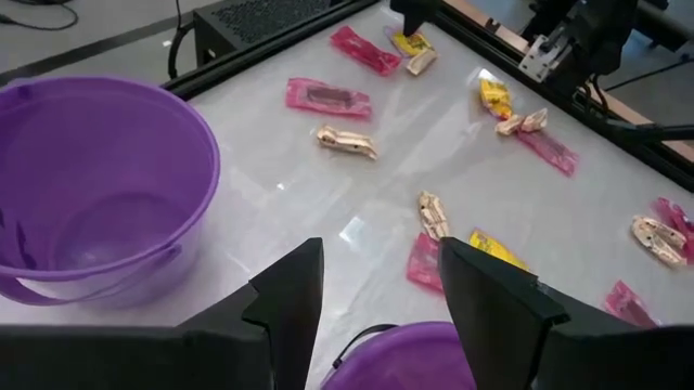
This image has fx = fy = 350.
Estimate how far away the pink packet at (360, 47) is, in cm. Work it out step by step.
True span ≈ 10.9 cm
Edges: (335, 33), (395, 68)
Apparent span = √((395 − 335)² + (68 − 33)²) = 69 px
Depth = focal length × true span ÷ apparent span = 350 × 10.9 ÷ 69 = 55.3 cm
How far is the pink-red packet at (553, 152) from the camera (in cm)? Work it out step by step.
True span ≈ 9.3 cm
Edges: (526, 132), (575, 168)
Apparent span = √((575 − 526)² + (168 − 132)²) = 61 px
Depth = focal length × true span ÷ apparent span = 350 × 9.3 ÷ 61 = 53.4 cm
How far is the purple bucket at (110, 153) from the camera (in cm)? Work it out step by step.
True span ≈ 16.3 cm
Edges: (110, 78), (110, 306)
Apparent span = 306 − 78 = 228 px
Depth = focal length × true span ÷ apparent span = 350 × 16.3 ÷ 228 = 25.0 cm
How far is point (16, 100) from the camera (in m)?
0.217
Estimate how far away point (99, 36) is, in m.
1.529
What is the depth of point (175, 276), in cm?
26.7
